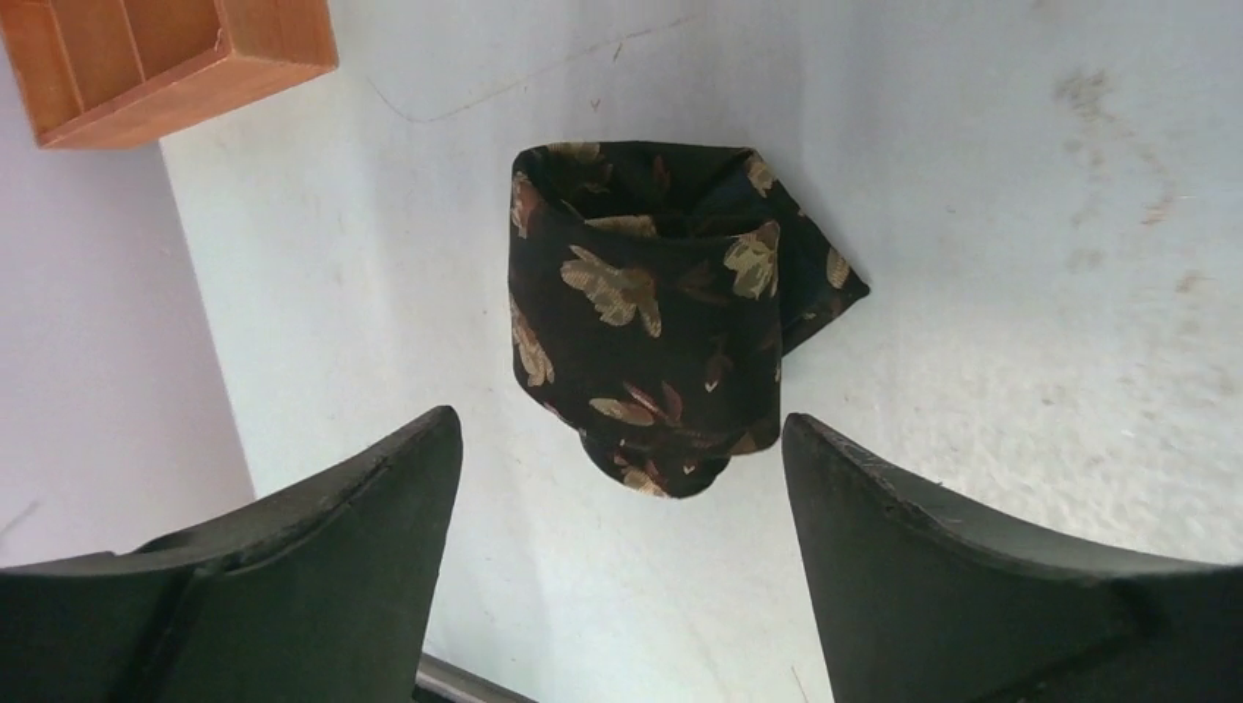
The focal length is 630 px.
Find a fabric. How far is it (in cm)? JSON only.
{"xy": [679, 277], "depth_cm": 15.8}
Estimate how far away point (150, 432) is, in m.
0.48
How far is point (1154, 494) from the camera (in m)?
0.17
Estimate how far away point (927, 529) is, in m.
0.08
